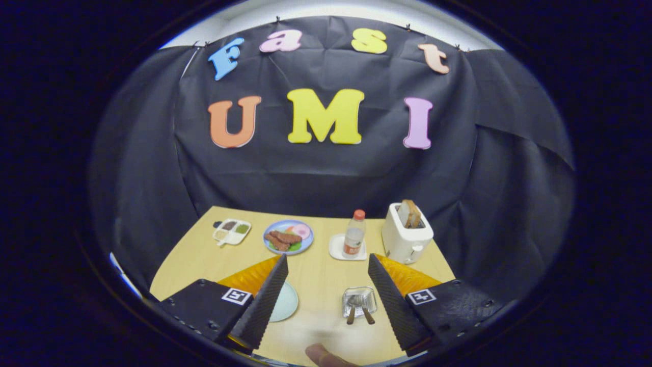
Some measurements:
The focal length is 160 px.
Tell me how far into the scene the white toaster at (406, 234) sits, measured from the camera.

Depth: 43.2 cm.

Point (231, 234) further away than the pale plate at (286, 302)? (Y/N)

Y.

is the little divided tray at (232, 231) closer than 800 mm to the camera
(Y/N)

Y.

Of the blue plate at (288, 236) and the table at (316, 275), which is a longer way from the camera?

It's the blue plate.

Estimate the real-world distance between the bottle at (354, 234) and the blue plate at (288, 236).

27.1 cm or so.

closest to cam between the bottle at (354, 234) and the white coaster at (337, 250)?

The bottle, by the look of it.

